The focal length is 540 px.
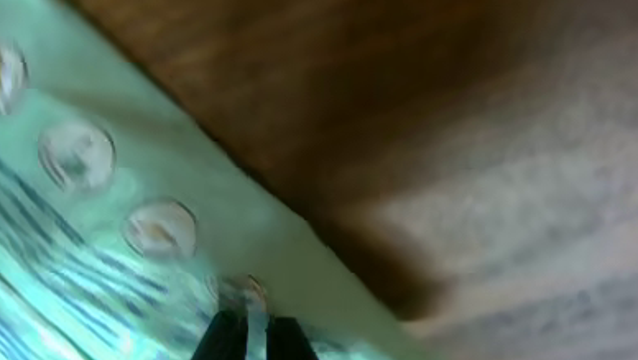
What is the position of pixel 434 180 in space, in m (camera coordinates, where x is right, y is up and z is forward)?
(0.020, 0.000, 0.098)

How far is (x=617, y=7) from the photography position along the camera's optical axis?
7.8 cm

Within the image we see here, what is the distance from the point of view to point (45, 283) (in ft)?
0.365

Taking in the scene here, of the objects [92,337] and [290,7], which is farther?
[92,337]

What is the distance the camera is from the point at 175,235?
10.2 cm

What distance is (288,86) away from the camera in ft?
0.305

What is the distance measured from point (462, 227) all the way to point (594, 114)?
3.0cm

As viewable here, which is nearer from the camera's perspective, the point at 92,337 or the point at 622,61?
the point at 622,61

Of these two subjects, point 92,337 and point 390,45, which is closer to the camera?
point 390,45

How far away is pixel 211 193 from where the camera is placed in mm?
101

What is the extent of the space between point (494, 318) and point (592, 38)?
2.27 inches

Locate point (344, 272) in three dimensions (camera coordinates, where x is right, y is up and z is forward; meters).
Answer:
(0.005, -0.018, 0.109)

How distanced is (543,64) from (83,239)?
3.52 inches

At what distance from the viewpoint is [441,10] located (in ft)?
0.269

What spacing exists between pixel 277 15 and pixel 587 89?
0.050 meters

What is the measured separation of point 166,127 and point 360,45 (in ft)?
0.127

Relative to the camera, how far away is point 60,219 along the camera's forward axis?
10.3 centimetres

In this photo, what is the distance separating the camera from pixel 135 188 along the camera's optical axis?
0.323 ft

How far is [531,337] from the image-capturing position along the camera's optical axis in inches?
4.45

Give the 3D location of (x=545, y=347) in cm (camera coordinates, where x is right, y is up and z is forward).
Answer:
(4.5, -3.4, 11.4)
